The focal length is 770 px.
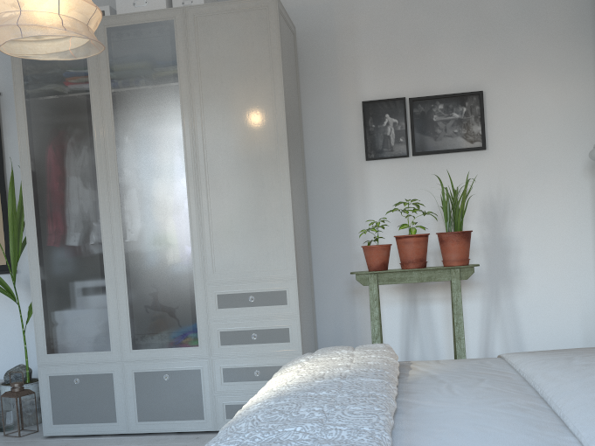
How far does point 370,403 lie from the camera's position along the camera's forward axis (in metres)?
1.62

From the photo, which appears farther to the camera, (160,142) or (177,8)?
(160,142)

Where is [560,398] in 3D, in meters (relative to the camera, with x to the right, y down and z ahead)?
(0.57, 0.38, 1.68)

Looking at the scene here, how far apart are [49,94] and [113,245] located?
365cm

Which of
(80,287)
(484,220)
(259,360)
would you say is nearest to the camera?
(259,360)

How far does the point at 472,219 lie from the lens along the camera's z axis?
449 centimetres

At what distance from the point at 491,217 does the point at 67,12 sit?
2875 mm

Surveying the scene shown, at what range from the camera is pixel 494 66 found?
4483 mm

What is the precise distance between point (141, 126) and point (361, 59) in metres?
2.96

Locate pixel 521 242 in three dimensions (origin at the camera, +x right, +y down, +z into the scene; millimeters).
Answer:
(1276, 114, 4444)

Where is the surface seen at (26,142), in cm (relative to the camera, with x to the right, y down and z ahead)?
(-143, -42, 410)

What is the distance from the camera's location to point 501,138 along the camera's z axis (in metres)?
4.47

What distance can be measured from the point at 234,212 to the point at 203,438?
1155 millimetres

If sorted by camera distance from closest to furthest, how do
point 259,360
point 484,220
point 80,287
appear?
1. point 259,360
2. point 484,220
3. point 80,287

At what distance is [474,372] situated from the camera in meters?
2.21

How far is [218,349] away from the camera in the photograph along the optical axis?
12.9ft

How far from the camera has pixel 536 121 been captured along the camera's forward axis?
4.45 metres

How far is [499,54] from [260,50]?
1439 mm

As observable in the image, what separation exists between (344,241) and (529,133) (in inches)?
47.6

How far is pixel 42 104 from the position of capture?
23.7ft

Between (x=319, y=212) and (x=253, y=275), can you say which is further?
(x=319, y=212)

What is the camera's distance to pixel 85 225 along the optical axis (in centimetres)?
675

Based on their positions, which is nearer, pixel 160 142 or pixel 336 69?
pixel 336 69
